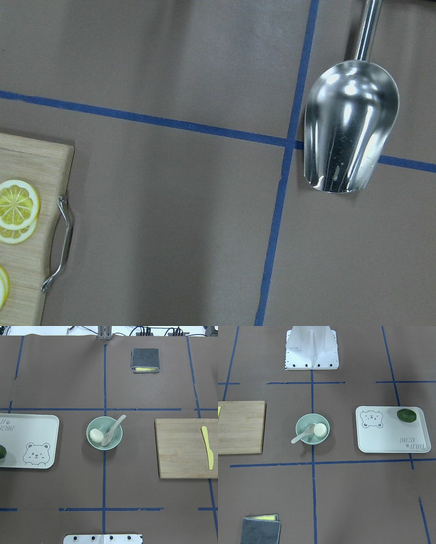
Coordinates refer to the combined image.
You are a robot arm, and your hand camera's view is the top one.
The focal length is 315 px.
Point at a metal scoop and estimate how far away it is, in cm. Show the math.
Position in the image: (351, 125)
Edge pixels: (316, 81), (397, 114)
Span in the image = sqrt((397 - 316)^2 + (114 - 81)^2) = 87 px
Real span ≈ 9.3 cm
Depth = focal length * real span / span in the image = 315 * 9.3 / 87 = 33.7 cm
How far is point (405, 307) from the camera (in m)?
0.365
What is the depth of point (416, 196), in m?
0.370
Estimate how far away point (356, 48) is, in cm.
34.2
